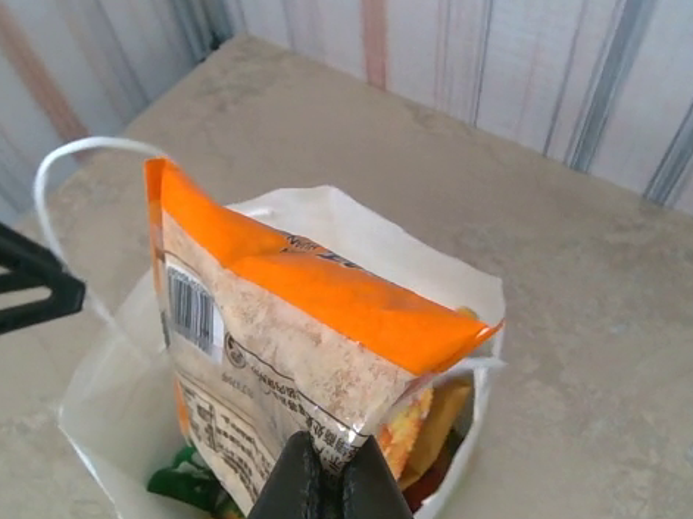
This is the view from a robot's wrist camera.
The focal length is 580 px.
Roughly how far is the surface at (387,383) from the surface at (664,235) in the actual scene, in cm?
Best guess: 59.2 centimetres.
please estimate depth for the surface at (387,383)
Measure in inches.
The depth is 3.3 inches.
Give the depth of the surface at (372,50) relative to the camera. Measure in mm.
The surface at (372,50) sits about 705 millimetres away.
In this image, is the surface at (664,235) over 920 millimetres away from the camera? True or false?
False.
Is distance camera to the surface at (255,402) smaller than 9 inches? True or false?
True.
